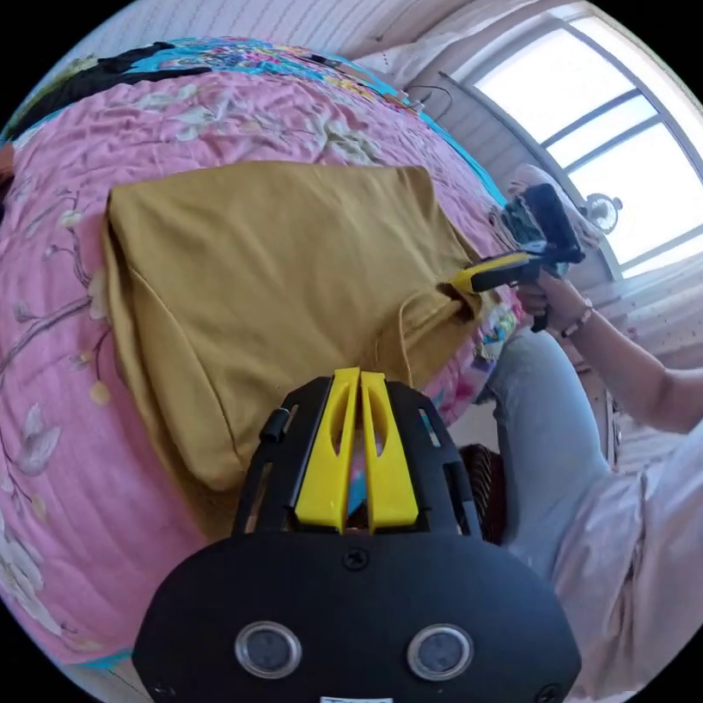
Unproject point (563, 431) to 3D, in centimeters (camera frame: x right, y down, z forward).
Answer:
(36.6, 13.3, 30.3)

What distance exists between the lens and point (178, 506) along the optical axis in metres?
0.118

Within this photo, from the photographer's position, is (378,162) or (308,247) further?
(378,162)

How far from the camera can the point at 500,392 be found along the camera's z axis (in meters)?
0.453

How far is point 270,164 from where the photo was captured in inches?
9.84

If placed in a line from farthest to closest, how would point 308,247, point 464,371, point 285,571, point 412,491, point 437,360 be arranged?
point 464,371
point 437,360
point 308,247
point 412,491
point 285,571

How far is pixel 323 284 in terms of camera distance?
0.229 meters

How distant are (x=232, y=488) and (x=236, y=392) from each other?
69mm

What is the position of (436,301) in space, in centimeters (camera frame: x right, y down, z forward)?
(11.3, -6.9, 31.1)

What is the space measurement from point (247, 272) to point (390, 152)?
50.5cm

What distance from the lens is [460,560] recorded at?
0.039 m

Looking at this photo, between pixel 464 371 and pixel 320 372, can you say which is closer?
pixel 320 372

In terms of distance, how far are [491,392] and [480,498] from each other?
245 mm

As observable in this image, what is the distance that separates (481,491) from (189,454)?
0.421m

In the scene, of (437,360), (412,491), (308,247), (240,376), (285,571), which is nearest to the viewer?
(285,571)

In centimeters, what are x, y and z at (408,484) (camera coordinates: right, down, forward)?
(1.7, 4.0, 6.5)

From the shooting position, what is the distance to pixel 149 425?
12.5 cm

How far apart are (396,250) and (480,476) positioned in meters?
0.391

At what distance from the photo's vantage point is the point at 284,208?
235 millimetres

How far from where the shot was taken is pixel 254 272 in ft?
0.646

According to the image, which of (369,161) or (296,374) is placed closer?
(296,374)

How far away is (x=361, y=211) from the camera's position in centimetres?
30.1

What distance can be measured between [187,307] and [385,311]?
18.9 cm
